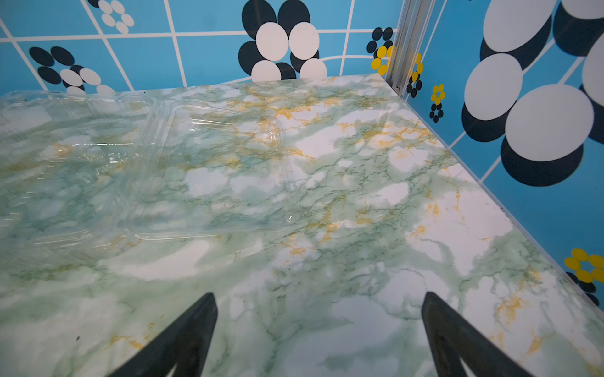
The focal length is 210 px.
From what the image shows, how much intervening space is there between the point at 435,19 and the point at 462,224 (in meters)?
0.357

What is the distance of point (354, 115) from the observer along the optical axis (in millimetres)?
334

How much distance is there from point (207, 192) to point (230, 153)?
0.061 meters

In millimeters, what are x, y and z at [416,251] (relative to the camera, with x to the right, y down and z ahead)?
(94, 58, 194)

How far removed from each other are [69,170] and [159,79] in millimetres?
213

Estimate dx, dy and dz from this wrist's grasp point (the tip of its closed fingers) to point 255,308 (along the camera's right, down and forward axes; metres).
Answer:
(-0.044, 0.036, 0.062)

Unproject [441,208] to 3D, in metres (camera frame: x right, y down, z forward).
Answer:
(0.137, 0.024, 0.226)

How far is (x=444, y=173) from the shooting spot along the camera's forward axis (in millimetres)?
260

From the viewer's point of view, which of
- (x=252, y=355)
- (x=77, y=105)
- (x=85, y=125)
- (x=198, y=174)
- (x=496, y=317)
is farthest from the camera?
(x=77, y=105)

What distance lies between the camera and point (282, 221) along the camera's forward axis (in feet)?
0.679

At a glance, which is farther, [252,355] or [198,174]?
[198,174]

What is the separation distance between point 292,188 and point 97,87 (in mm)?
402

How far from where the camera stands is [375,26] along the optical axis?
0.409 m

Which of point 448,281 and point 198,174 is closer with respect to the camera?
point 448,281

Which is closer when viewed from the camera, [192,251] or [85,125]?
[192,251]

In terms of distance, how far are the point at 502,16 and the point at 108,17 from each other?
55.1 cm

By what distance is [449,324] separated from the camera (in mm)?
71

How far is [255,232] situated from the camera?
198 millimetres

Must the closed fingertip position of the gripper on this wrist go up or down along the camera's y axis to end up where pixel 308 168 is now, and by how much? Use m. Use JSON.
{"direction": "up", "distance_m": 0.069}

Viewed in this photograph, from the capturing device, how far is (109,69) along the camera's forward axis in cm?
34.9

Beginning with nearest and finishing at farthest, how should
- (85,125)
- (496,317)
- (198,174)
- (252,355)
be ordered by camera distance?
(252,355), (496,317), (198,174), (85,125)

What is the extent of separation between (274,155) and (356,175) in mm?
104

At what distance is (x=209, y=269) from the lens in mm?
174

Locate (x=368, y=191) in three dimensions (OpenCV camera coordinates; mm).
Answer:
(62, 7, 236)

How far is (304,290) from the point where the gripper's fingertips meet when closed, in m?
0.078

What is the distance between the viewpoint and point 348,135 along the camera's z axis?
0.301 meters

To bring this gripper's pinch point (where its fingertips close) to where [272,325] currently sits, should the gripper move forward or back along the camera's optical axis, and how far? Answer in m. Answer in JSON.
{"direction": "forward", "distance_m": 0.056}
